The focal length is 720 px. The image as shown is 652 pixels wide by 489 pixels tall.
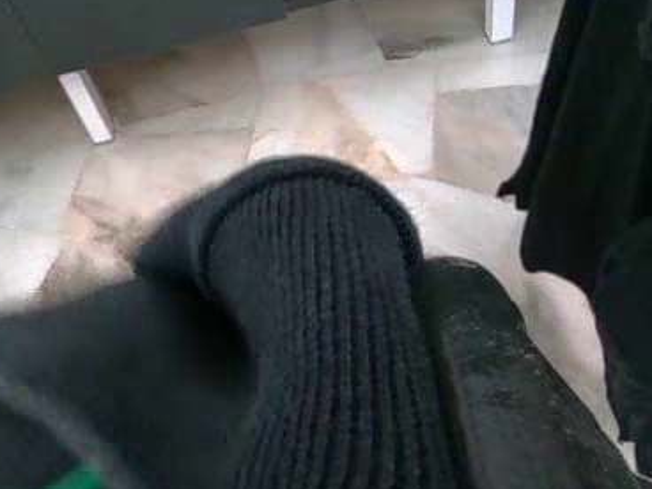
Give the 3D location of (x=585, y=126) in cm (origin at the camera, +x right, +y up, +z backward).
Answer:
(20.6, 9.3, -58.4)

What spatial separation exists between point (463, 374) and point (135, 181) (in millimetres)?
1184

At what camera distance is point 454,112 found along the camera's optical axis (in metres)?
1.16

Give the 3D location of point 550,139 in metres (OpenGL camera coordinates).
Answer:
(0.189, 0.088, -0.619)

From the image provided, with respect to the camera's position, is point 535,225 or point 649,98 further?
point 535,225

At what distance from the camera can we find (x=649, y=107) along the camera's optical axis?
19.25 inches

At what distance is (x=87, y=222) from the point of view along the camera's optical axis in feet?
3.80

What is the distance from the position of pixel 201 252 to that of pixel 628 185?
525 mm

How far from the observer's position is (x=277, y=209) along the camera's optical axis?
0.08 meters

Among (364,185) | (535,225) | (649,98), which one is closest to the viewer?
(364,185)

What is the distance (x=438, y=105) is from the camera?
1.18 m

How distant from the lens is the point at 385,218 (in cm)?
8.0

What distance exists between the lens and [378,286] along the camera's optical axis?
6.9 cm

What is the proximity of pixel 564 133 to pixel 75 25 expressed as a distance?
28.18 inches

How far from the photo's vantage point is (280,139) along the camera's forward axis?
1.20m

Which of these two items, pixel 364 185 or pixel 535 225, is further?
pixel 535 225

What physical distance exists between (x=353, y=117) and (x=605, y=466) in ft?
3.79

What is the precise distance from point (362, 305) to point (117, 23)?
104.3cm

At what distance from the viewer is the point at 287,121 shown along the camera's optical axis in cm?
122.1

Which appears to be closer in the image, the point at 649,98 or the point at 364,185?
the point at 364,185

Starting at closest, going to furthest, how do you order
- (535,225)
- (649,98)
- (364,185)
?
(364,185)
(649,98)
(535,225)

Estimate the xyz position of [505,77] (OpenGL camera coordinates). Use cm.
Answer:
(29.0, 26.8, -118.8)

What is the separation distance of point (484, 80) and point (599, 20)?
0.70 m
